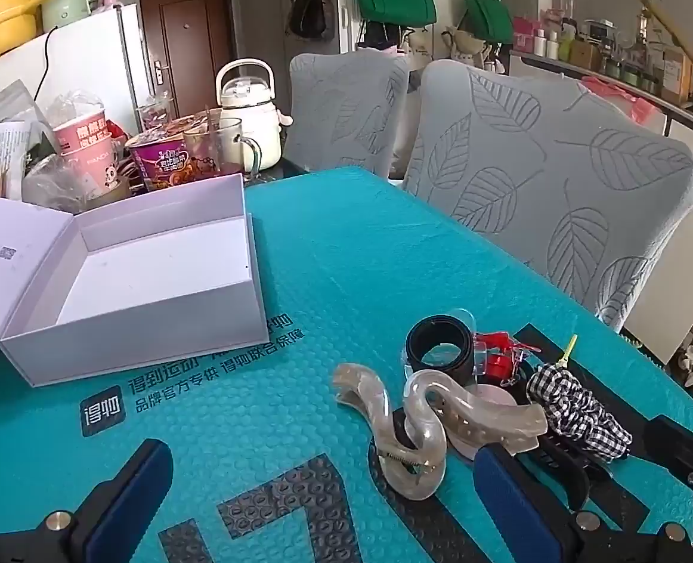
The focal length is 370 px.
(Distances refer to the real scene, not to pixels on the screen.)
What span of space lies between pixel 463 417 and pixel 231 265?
0.256 m

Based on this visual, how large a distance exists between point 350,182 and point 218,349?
0.303 meters

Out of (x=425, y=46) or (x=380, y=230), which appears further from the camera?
(x=425, y=46)

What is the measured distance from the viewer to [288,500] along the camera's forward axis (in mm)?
168

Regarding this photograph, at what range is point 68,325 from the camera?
202 mm

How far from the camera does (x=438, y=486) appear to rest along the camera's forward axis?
161 mm

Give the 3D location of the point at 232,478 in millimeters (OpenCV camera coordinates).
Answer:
(-63, 109, 176)

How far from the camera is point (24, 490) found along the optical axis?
0.145m

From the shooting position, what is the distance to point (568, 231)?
406 mm

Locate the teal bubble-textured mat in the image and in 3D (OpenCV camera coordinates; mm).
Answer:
[309, 267], at (-34, -13, 340)

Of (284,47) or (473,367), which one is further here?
(284,47)

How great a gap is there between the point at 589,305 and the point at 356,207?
0.313 metres

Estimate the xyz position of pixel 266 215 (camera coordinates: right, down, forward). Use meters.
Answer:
(-0.094, -0.081, 0.427)

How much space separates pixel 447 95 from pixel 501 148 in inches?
4.74

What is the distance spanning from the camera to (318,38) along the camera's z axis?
1.842 metres

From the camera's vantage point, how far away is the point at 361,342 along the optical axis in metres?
0.263

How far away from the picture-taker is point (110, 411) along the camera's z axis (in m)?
0.207

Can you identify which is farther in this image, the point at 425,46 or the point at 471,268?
the point at 425,46
